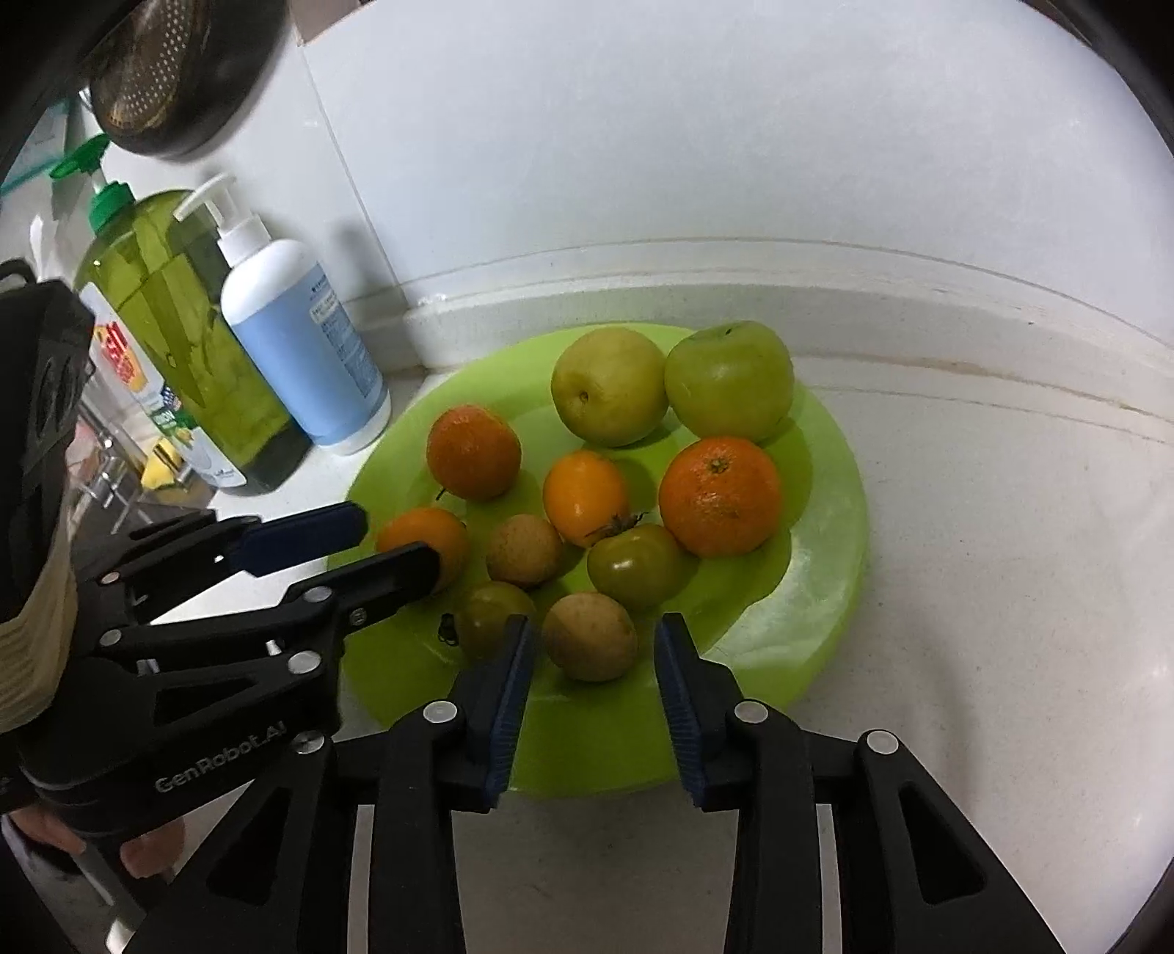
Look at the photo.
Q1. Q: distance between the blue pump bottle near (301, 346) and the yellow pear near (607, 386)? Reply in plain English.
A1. Looks like 16.1 cm.

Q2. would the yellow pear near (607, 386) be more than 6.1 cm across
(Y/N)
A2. N.

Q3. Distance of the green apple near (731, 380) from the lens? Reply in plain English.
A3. 14.7 cm, roughly.

